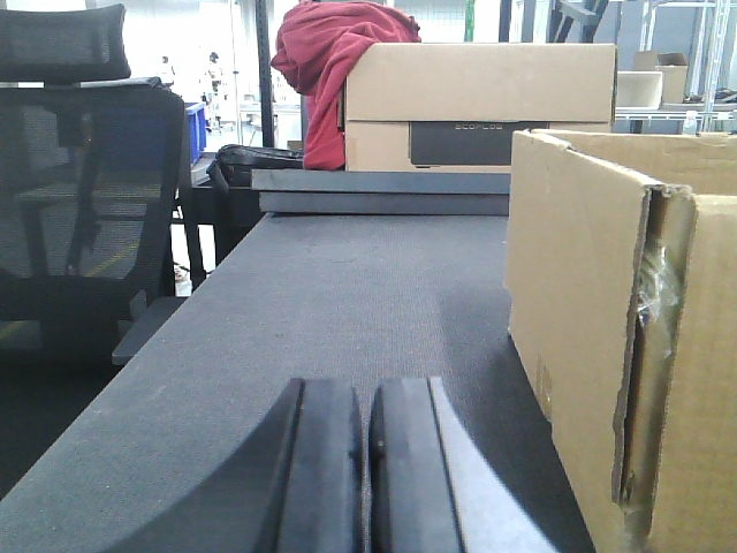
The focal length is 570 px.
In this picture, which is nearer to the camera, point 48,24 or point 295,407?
point 295,407

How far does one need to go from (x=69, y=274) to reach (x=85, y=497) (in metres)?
0.794

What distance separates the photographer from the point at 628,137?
0.484 metres

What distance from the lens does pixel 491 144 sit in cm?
94.7

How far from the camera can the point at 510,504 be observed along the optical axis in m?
0.071

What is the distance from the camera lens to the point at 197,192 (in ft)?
4.265

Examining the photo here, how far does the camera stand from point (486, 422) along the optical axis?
40.6 cm

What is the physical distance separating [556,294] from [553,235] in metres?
0.037

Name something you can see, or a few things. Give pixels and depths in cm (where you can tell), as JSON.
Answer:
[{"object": "red garment", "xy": [333, 59], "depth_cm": 92.6}, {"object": "black mesh office chair", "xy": [82, 183]}]

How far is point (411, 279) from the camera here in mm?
687

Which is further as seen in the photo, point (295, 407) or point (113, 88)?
point (113, 88)

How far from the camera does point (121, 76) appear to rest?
100.6 centimetres

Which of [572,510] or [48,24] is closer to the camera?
[572,510]

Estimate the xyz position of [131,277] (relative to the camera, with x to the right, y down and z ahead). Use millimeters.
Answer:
(-414, 47, 1047)

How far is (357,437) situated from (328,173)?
2.874 ft

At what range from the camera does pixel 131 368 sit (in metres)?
0.487

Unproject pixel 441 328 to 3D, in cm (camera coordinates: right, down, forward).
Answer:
(8.1, 7.5, 55.2)

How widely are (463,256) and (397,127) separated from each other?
282 mm
